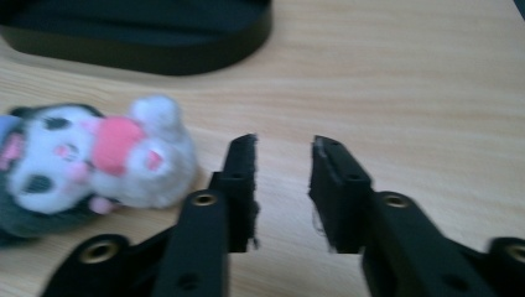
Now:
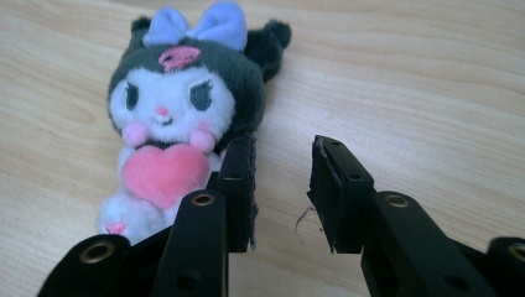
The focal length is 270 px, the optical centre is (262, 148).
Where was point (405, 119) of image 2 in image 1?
[426, 153]
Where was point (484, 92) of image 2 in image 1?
[495, 124]
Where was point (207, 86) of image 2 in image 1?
moved
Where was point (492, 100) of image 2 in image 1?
[505, 130]
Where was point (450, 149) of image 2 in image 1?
[480, 176]
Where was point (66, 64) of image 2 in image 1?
hidden
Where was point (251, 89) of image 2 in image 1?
moved
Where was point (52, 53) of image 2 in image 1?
hidden
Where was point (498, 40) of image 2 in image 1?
[489, 83]
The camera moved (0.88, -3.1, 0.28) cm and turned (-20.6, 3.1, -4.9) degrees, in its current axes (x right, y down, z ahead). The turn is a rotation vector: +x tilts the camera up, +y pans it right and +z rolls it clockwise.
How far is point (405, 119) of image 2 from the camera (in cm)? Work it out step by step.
Same point in image 1: (426, 153)
Lens distortion: small
Without the rotation = (426, 153) rotated by (20.6, -3.1, 4.9) degrees = (417, 68)
Disparity in y = 68 - 119 = -51 px
Pixels from centre = 68 - 148 = -80 px
Depth = (focal length * move down - pixels from centre * move ahead) / disparity = (270 * (-3.1) - (-80) * 0.28) / (-51) = (-837 - (-22.4)) / (-51) = -814.6 / (-51) = 16.0 cm
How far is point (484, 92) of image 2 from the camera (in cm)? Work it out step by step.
Same point in image 1: (495, 124)
Lens distortion: small
Without the rotation = (495, 124) rotated by (20.6, -3.1, 4.9) degrees = (495, 43)
Disparity in y = 43 - 92 = -49 px
Pixels from centre = 43 - 148 = -105 px
Depth = (focal length * move down - pixels from centre * move ahead) / disparity = (270 * (-3.1) - (-105) * 0.28) / (-49) = (-837 - (-29.4)) / (-49) = -807.6 / (-49) = 16.5 cm
